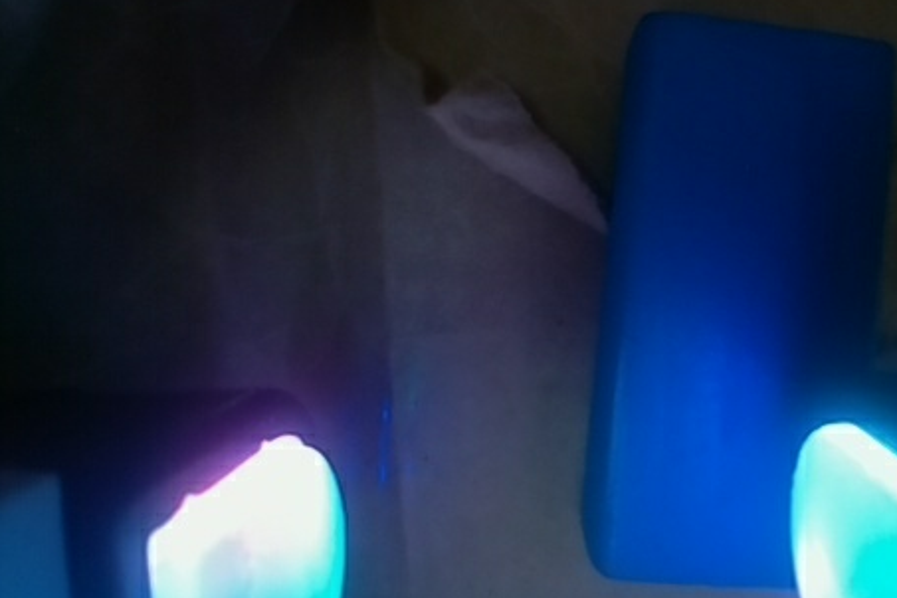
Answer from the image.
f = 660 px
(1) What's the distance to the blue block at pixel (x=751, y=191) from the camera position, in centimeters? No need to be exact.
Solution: I'd say 7 cm.
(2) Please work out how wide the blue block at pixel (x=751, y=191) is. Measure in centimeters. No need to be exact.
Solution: Around 3 cm, I'd say.
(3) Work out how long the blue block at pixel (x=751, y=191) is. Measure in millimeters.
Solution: It's 62 mm long.
